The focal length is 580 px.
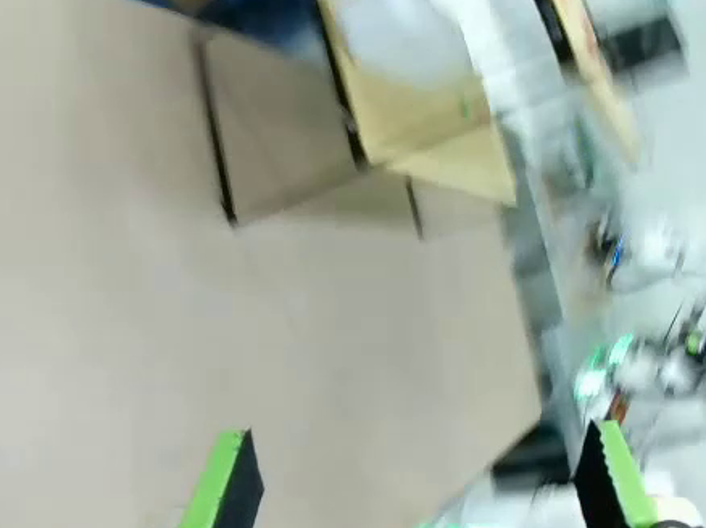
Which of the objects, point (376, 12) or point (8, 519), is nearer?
point (8, 519)

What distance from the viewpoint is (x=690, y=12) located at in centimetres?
272.8

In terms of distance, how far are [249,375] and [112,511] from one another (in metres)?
0.18

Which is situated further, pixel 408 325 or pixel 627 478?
pixel 408 325

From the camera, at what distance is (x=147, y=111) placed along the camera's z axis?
0.49m

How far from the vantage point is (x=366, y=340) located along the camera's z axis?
26.91 inches

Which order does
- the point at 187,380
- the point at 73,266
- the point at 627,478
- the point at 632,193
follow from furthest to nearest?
the point at 632,193 → the point at 187,380 → the point at 73,266 → the point at 627,478

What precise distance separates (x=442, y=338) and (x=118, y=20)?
611 millimetres

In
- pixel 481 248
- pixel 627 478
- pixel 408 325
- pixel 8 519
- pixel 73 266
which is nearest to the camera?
pixel 627 478

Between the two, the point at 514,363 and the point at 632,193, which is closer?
the point at 514,363

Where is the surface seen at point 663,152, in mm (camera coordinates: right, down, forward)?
(1863, -682, 3130)

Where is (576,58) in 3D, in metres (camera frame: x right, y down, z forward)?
(0.151, -0.140, 0.360)

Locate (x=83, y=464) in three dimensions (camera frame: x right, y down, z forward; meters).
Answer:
(-0.183, 0.134, 0.349)

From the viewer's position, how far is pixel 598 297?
2.14 metres

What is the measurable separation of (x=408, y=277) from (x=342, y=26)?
16.23 inches

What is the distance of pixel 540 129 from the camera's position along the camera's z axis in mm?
2213

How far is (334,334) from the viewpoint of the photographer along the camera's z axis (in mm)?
634

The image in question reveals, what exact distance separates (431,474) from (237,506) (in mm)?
658

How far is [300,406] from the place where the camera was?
21.87 inches

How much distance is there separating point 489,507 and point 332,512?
573 millimetres

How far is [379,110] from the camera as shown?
494 mm

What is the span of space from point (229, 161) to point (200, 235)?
97mm

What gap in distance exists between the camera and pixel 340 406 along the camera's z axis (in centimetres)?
60.6
